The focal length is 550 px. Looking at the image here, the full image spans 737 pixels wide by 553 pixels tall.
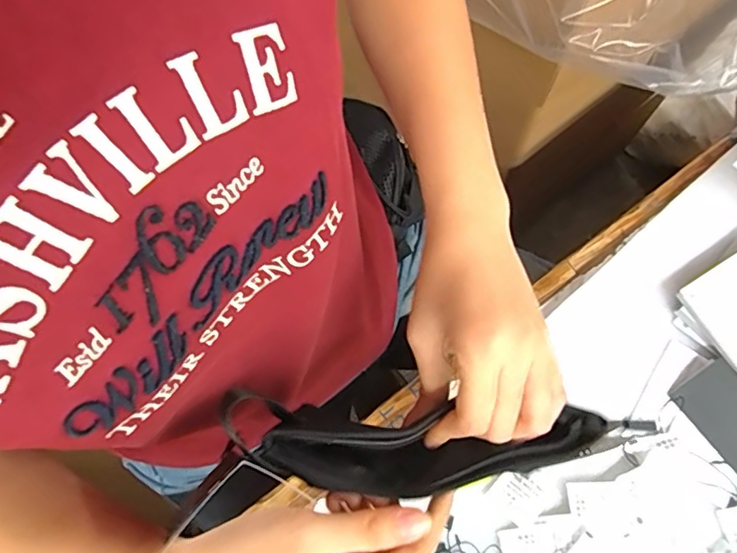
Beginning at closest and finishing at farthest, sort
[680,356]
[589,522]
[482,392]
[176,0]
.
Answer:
[176,0]
[482,392]
[589,522]
[680,356]

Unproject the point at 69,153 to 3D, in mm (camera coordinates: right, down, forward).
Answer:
(-96, -39, 184)

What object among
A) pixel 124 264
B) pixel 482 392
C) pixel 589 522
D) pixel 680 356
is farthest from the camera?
pixel 680 356

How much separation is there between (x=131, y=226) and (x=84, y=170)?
23 millimetres

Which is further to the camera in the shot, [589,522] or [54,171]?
[589,522]

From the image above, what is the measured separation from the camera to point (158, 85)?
19.1cm

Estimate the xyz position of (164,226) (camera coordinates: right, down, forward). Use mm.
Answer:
(-75, -17, 208)

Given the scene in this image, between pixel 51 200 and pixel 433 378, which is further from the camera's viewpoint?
pixel 433 378

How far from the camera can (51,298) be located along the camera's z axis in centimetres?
19.3

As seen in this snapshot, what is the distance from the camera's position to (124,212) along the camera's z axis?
0.199m

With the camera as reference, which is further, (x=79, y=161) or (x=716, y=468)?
(x=716, y=468)

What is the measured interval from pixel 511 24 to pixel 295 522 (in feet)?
1.477

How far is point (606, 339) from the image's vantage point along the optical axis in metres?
0.452

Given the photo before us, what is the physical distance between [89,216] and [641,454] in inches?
16.16

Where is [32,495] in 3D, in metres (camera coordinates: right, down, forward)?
(-0.173, 0.114, 0.278)

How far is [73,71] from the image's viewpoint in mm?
177

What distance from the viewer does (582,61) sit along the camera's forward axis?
458mm

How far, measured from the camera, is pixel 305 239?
264 millimetres

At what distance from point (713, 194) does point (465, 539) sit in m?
0.365

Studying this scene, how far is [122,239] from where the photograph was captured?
20.1 cm

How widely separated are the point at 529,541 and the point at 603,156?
1096 millimetres

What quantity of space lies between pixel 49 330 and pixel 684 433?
0.438 m

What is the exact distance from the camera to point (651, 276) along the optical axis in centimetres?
46.3
